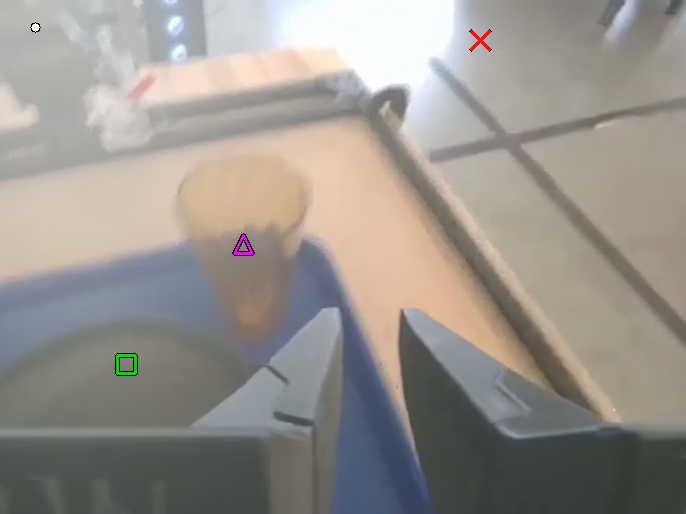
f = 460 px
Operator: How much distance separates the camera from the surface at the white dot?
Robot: roughly 17 in
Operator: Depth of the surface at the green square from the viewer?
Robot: roughly 16 in
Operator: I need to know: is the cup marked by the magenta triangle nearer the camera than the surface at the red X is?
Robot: yes
